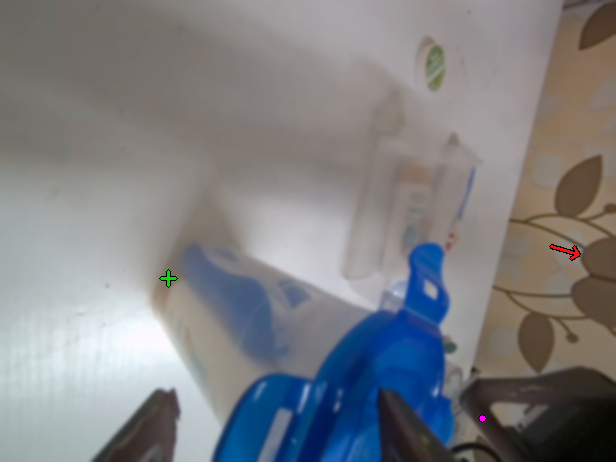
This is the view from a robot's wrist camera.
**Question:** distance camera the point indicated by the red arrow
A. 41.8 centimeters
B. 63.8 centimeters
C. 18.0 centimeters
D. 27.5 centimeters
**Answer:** B.

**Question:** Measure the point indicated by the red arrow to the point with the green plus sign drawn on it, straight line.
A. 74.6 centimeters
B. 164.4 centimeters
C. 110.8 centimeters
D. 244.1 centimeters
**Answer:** A.

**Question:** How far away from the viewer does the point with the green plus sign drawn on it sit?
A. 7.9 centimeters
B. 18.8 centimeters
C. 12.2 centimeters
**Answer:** B.

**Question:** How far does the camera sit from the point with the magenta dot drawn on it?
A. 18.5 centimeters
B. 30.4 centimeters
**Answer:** A.

